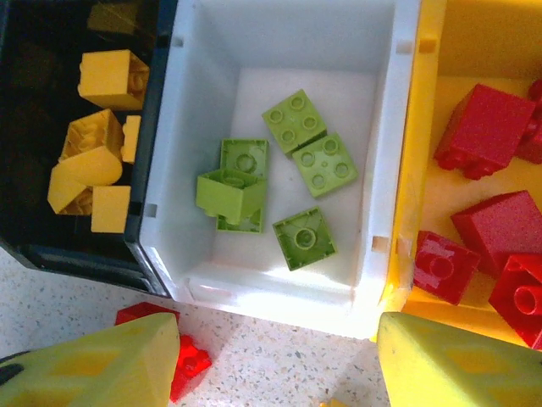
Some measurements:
1. Please state the horizontal and vertical adjustment that aligns the gripper's axis with the green brick @ (324,163). No need to be exact.
right 0.03m, then up 0.00m
2. Along the approach axis only, how far from the fingertips to the green lego @ (306,241)? No need to be exact.
around 0.11m
3. How much should the hand move in the plane perpendicular to the gripper's axis to point right at the white bin @ (241,54)? No need to be exact.
left 0.02m, then up 0.07m
